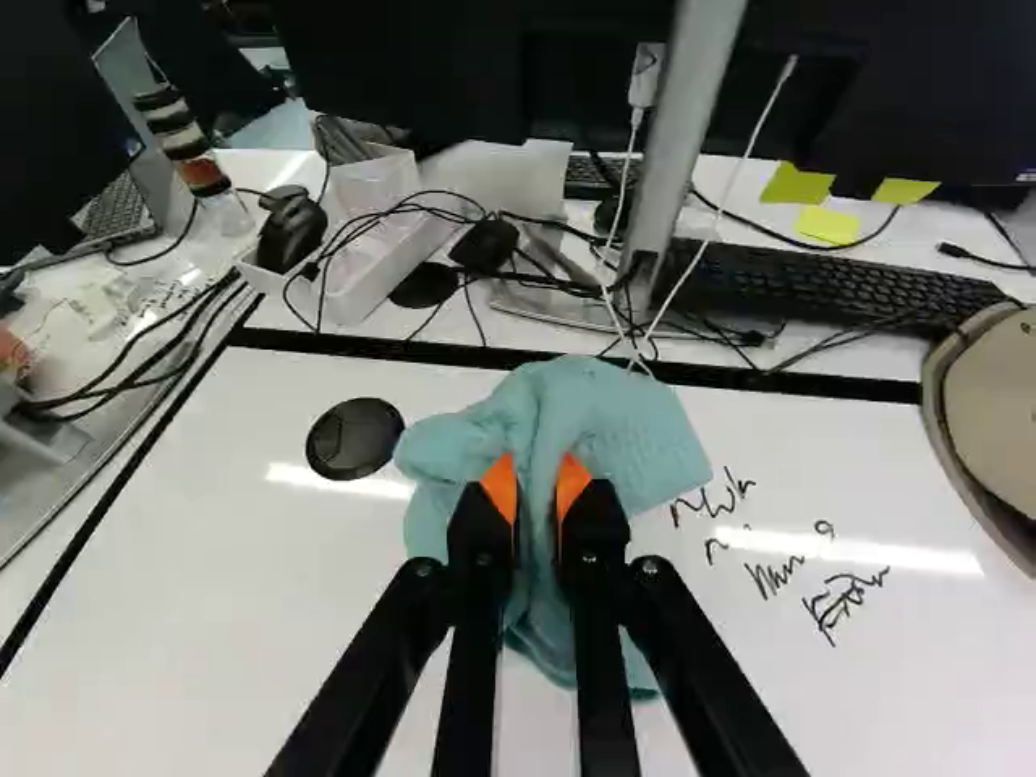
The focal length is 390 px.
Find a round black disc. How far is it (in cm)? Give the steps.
Pixel: (353, 439)
Opposite edges: (319, 473), (389, 404)
Apparent size = sqrt((389 - 319)^2 + (473 - 404)^2) = 98 px
Actual size ≈ 8.8 cm
Depth = focal length * actual size / apparent size = 390 * 8.8 / 98 = 35.0 cm
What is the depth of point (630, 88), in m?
0.351
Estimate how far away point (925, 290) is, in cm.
43.9
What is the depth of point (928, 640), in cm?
26.8
